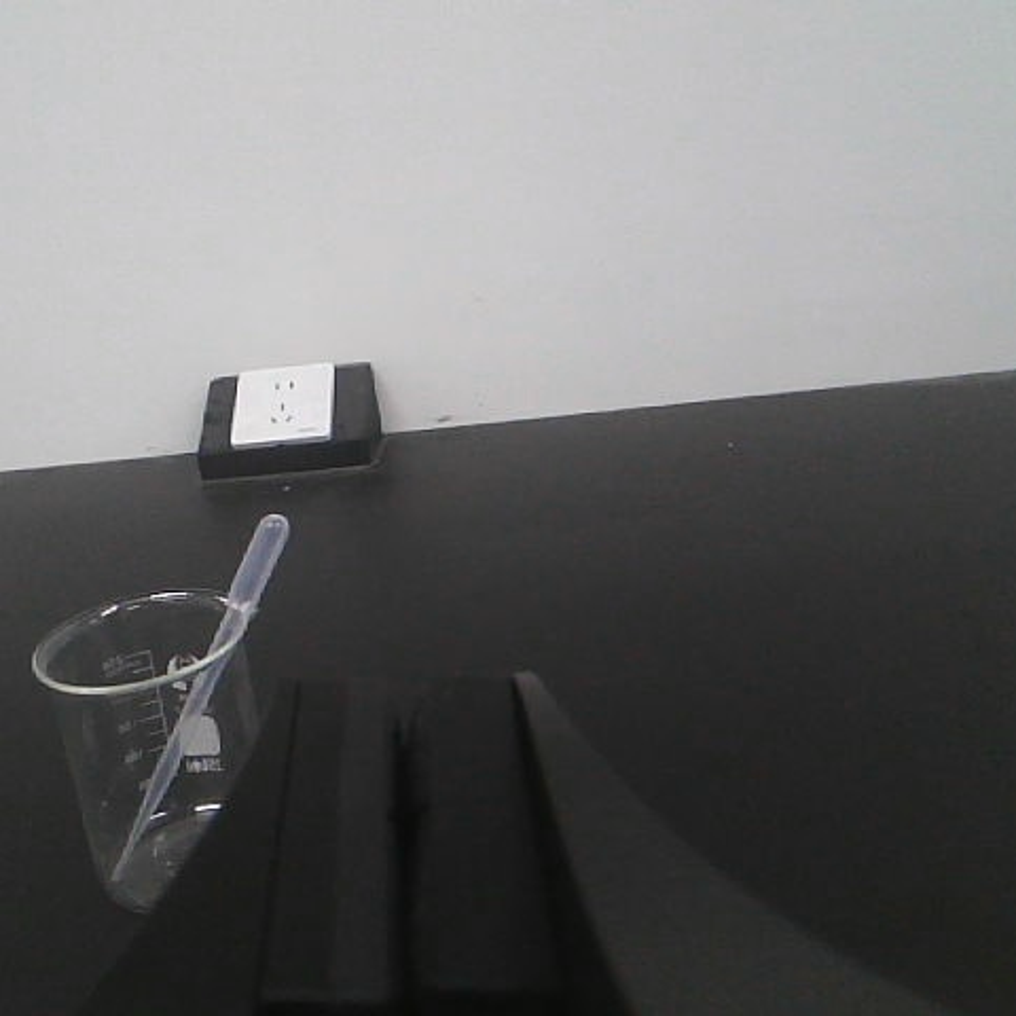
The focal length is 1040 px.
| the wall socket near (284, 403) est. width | 0.09 m |
